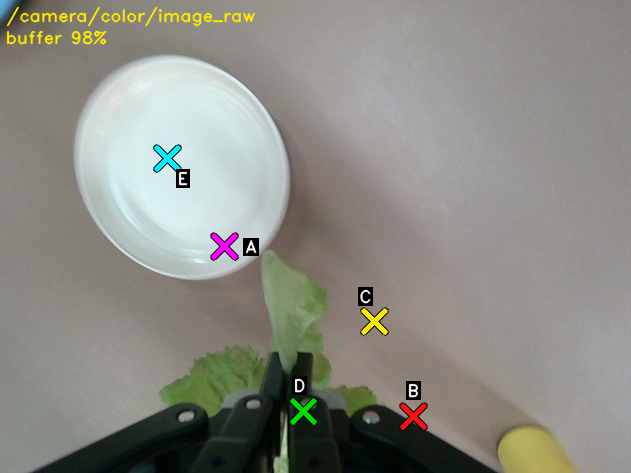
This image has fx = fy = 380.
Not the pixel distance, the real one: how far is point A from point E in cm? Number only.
9.9

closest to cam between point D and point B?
point D

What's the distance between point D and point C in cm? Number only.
28.7

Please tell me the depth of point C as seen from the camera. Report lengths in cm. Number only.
39.1

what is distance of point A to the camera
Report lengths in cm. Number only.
37.4

